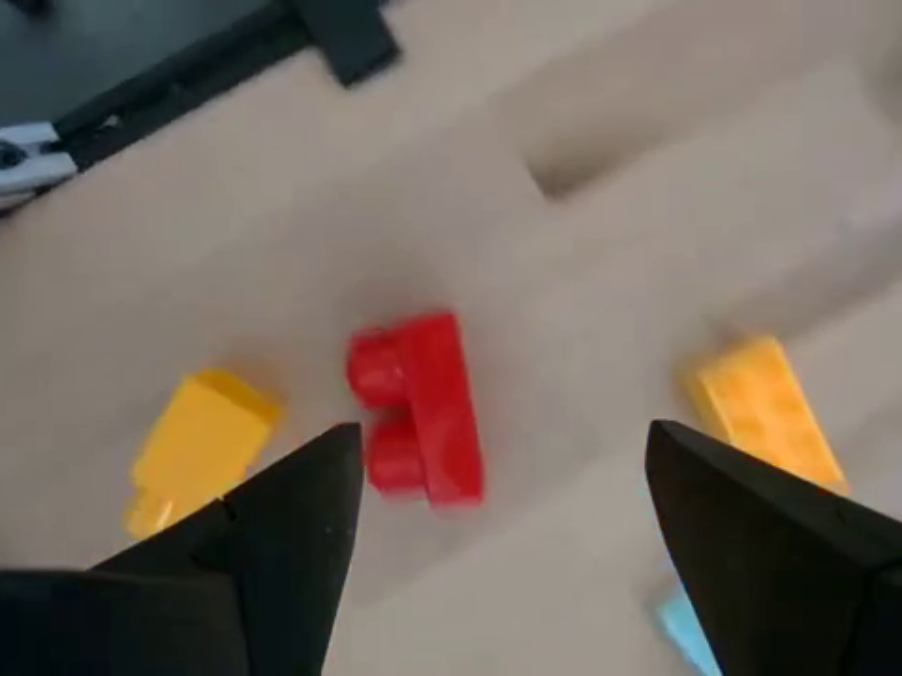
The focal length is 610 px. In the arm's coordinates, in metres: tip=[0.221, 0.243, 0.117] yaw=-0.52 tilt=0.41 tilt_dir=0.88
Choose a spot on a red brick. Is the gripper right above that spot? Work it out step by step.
Red brick: pixel (412, 406)
Going straight down, the gripper lands at: (457, 411)
Gap right in the image ≈ -0.015 m
Gap up in the image ≈ 0.002 m
Image right, in the arm's axes = (cos(yaw), sin(yaw)) = (cos(-0.52), sin(-0.52)) = (0.868, -0.497)
Image up, in the arm's axes = (-sin(yaw), cos(yaw)) = (0.497, 0.868)
Move = gap right · image right + gap up · image up = -0.015 · (0.868, -0.497) + 0.002 · (0.497, 0.868) = (-0.012, 0.009) m
Target = tip + move = (0.221, 0.243) + (-0.012, 0.009) = (0.209, 0.252) m
Distance to move = √((-0.012)² + 0.009²) = 0.015 m
Lined up (within 0.02 m)? 0.015 < 0.02, so yes
